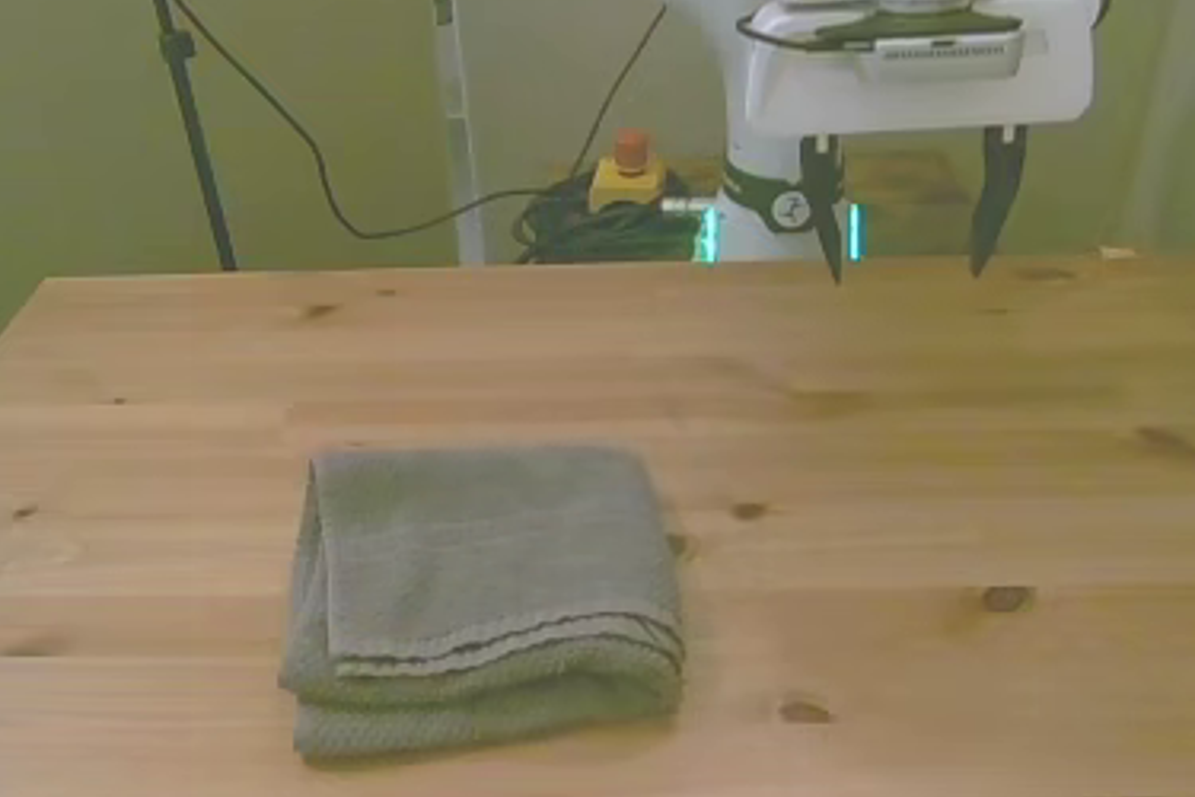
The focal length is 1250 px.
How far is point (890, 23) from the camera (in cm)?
68.6
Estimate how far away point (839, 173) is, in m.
0.74
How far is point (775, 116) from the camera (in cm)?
71.8
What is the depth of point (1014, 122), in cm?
72.4
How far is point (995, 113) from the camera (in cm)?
71.4
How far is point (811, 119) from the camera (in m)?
0.72
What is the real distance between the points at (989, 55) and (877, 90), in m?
0.06
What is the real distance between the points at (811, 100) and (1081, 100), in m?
0.15
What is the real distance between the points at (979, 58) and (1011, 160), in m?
0.07
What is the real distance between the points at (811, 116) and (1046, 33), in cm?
13.6
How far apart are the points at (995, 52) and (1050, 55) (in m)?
0.03
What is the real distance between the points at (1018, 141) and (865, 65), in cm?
10.4
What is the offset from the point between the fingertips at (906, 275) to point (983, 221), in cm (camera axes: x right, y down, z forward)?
3.9, -3.1, -2.9
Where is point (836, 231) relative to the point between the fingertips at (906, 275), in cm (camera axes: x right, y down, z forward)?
-4.8, -2.6, -2.3
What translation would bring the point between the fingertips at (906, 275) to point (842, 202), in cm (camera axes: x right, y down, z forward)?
-4.6, -4.2, -3.2
